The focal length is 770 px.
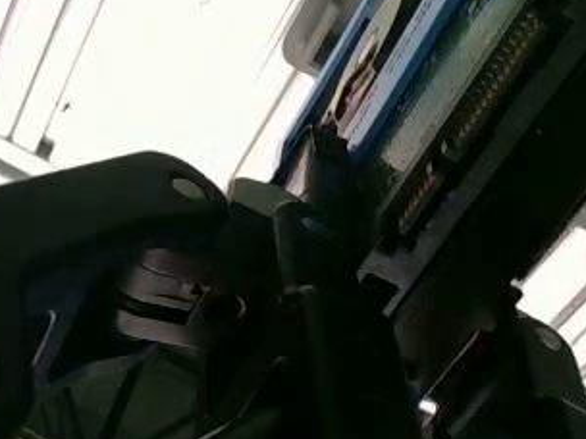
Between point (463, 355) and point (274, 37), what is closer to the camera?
point (463, 355)

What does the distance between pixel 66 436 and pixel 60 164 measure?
3.798 feet

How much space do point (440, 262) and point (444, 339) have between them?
0.015 m

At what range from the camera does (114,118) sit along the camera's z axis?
1.437ft

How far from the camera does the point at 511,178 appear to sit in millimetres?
115

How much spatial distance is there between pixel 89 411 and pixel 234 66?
4.038ft

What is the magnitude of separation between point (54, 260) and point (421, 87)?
0.081 m

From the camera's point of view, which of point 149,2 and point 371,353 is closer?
point 371,353

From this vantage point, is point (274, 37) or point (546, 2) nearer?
point (546, 2)

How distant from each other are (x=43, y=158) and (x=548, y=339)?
385 mm

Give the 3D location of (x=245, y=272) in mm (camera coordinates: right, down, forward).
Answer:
(-7, 8, 114)

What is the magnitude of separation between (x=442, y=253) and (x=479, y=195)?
0.011 metres

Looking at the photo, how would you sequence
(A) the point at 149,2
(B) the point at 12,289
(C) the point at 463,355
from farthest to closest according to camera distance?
1. (A) the point at 149,2
2. (C) the point at 463,355
3. (B) the point at 12,289

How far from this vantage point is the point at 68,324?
0.320 feet

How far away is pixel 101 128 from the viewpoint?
0.442 metres

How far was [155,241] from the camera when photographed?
0.335 feet

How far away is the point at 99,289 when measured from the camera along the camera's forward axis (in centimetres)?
10.3

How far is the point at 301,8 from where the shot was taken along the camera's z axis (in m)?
0.388

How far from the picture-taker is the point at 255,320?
11.3 centimetres

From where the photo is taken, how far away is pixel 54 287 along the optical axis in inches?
3.54

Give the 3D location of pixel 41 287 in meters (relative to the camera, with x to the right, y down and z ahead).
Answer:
(-0.028, 0.008, 0.087)

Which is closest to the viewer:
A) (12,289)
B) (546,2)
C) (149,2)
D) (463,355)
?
(12,289)

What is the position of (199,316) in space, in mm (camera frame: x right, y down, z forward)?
(-13, 14, 111)
